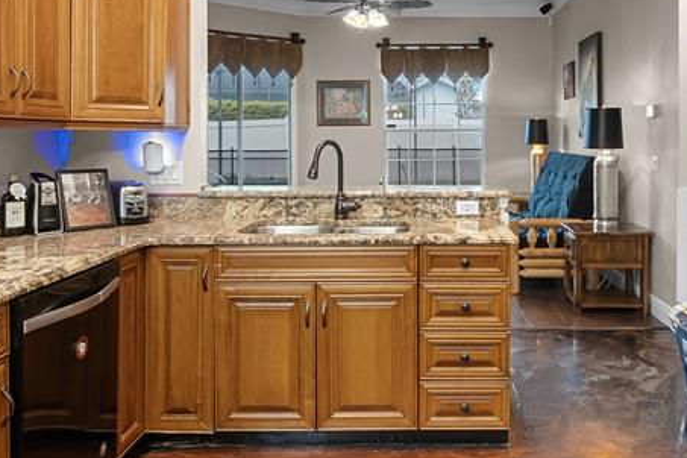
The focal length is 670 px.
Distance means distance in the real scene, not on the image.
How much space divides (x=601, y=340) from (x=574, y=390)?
856mm

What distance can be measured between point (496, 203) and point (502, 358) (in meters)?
0.86

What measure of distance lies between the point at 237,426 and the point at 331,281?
2.38 feet

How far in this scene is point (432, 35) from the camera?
7876 mm

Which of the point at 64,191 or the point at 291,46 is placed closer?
the point at 64,191

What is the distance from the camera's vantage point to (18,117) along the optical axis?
2.55 meters

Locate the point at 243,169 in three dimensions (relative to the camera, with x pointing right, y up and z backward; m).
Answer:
(-1.11, 0.74, -7.97)

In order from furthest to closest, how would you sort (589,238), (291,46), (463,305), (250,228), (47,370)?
(291,46) > (589,238) > (250,228) > (463,305) > (47,370)

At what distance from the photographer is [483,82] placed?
7.91m

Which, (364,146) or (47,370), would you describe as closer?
(47,370)

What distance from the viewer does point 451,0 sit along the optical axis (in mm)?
7402

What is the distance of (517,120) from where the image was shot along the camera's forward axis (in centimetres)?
793

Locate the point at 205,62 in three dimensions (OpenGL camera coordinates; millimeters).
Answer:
(-670, 843, -3375)

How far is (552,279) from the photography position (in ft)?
19.3

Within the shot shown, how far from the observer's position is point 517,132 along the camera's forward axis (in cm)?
794

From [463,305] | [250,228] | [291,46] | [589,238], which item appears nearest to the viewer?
[463,305]

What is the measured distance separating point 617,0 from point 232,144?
181 inches

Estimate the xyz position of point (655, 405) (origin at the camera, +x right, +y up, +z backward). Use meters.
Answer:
(1.52, -0.84, -3.18)

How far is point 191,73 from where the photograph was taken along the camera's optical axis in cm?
336

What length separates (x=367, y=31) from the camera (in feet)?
25.6

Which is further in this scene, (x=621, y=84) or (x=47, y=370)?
(x=621, y=84)

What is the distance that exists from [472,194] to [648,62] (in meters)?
2.04

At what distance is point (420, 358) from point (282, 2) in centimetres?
573
